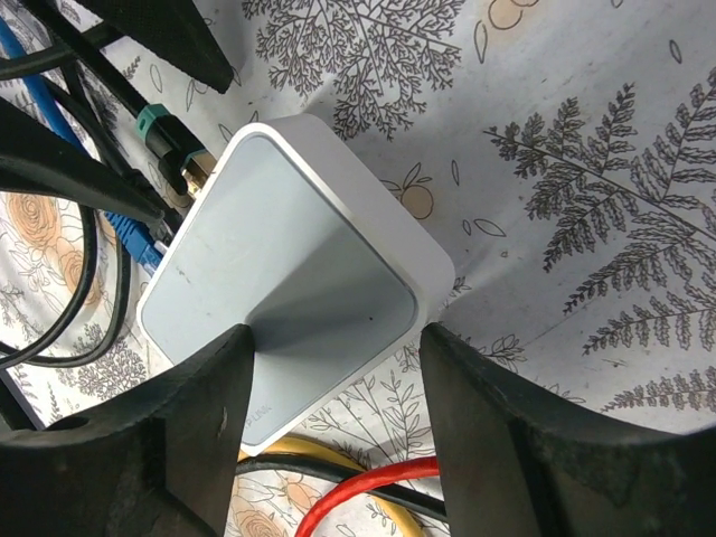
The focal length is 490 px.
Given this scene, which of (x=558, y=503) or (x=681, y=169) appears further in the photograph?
(x=681, y=169)

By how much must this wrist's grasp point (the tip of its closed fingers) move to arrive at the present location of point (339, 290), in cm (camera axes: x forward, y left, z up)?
(-2.2, -0.1, 1.4)

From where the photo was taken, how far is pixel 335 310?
13.0 centimetres

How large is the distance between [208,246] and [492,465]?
9.9cm

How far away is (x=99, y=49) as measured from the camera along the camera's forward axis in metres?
0.17

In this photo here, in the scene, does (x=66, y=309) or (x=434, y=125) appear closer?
(x=434, y=125)

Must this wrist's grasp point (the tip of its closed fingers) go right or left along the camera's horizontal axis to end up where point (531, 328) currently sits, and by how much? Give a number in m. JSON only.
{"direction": "right", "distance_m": 0.056}

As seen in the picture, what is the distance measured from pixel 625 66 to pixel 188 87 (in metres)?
0.13

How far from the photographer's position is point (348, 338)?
0.431ft

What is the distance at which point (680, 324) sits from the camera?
4.81 inches

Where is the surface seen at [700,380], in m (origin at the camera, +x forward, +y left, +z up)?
(0.124, -0.086, -0.028)

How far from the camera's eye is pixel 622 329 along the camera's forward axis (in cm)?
12.8

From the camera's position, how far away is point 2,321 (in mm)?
267

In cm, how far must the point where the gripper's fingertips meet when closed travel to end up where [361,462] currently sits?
6.1

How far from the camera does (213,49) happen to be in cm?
13.8

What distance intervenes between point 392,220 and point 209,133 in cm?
8.2

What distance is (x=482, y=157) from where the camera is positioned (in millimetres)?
131

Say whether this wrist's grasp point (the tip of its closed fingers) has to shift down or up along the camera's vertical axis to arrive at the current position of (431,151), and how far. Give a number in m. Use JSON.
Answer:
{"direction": "up", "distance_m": 0.053}

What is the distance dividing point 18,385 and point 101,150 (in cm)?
18.1

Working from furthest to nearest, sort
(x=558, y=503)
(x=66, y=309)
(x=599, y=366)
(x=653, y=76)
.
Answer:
(x=66, y=309), (x=599, y=366), (x=653, y=76), (x=558, y=503)

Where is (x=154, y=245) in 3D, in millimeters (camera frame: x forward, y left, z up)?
(175, 75, 8)

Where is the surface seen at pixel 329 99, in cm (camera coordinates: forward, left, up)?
(14.5, 0.9, 5.1)

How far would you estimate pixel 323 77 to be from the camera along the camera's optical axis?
14.4cm

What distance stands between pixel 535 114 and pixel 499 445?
3.30 inches

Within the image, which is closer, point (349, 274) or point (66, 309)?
point (349, 274)

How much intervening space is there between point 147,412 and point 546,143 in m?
0.11

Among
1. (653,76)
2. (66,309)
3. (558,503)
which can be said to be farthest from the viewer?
(66,309)
